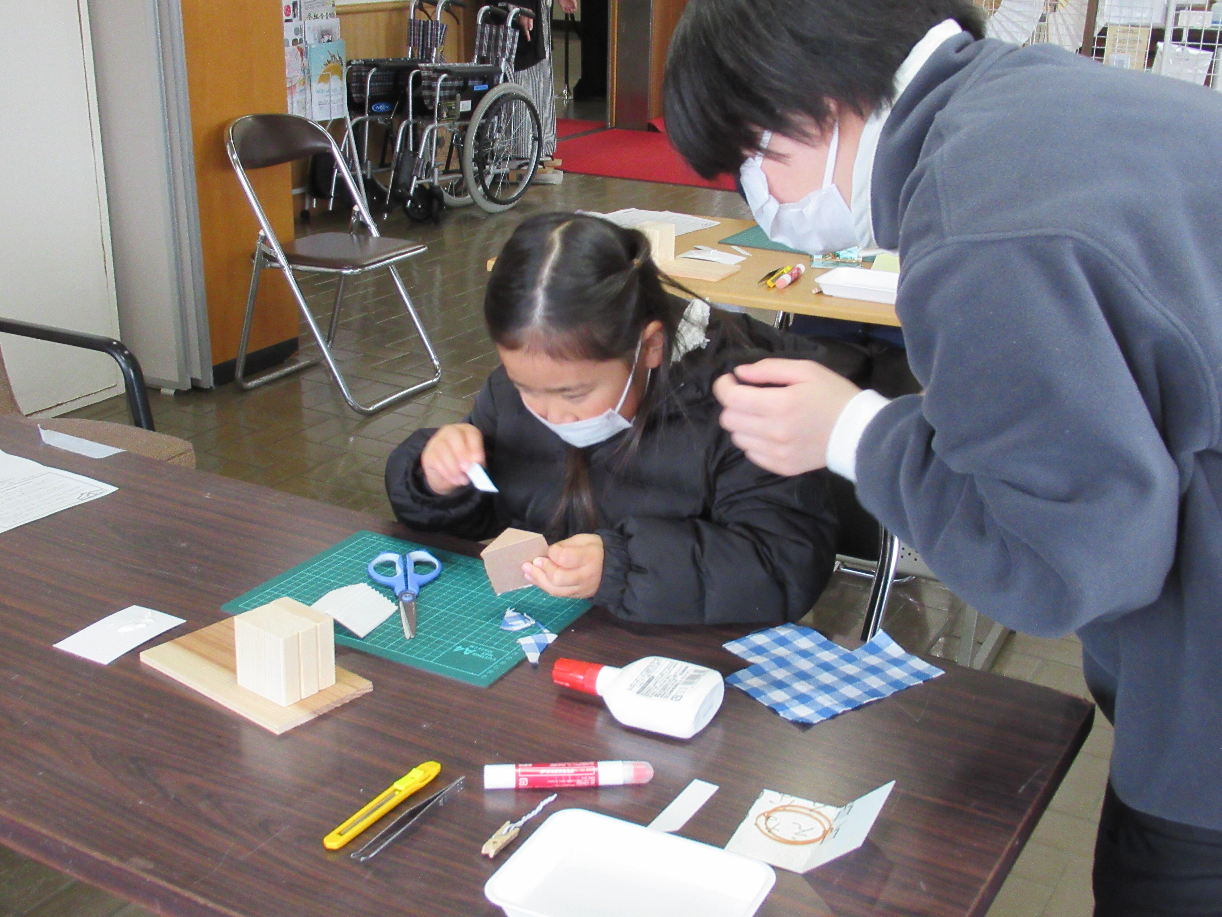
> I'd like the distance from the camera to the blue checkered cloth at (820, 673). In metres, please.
The camera is 1.61 m from the blue checkered cloth at (820, 673).
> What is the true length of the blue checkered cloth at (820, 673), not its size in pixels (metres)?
Looks like 0.19 m.
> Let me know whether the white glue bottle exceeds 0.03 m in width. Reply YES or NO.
YES
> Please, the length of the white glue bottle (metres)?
I'd say 0.15 m.
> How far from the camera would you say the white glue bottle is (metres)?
I'd estimate 1.52 m.
